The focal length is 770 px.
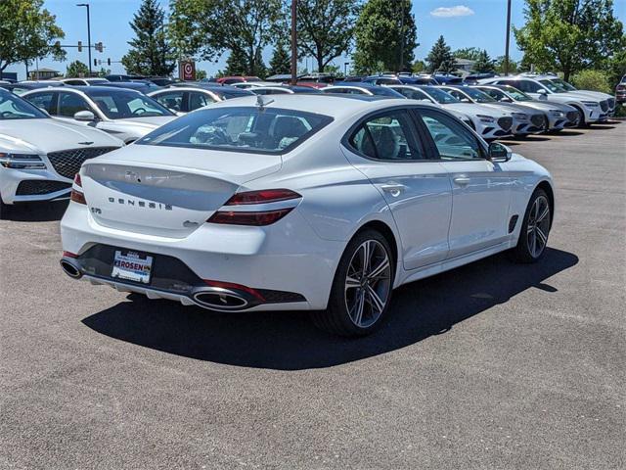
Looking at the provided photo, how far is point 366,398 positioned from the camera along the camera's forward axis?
161 inches

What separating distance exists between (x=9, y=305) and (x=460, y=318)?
3.23 m

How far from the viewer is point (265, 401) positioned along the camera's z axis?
4020 mm

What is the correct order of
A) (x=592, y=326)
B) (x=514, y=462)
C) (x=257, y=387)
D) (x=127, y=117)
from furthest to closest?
(x=127, y=117)
(x=592, y=326)
(x=257, y=387)
(x=514, y=462)

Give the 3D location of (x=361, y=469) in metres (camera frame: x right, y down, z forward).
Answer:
(0.21, 1.02, 3.38)

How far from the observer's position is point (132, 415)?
382cm

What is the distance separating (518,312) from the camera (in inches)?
225

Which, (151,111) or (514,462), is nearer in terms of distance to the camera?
(514,462)

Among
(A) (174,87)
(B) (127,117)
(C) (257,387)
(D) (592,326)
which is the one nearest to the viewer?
(C) (257,387)

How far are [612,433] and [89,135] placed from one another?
7600 mm

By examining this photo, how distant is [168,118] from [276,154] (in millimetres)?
7648

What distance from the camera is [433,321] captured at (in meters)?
5.45

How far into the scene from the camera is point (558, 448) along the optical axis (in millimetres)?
3629

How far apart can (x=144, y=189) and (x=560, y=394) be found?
2671 millimetres

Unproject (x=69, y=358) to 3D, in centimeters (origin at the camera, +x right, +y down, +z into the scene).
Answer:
(-143, 73, 455)

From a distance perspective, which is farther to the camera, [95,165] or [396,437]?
[95,165]

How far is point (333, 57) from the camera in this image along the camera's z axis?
61250mm

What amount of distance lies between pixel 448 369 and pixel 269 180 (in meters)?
1.53

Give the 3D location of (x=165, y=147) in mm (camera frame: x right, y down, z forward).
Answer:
(-975, -580, 5109)

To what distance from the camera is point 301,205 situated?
450 cm

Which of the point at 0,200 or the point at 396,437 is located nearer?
the point at 396,437

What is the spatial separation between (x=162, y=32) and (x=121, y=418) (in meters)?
69.2

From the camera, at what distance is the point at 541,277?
22.2 ft
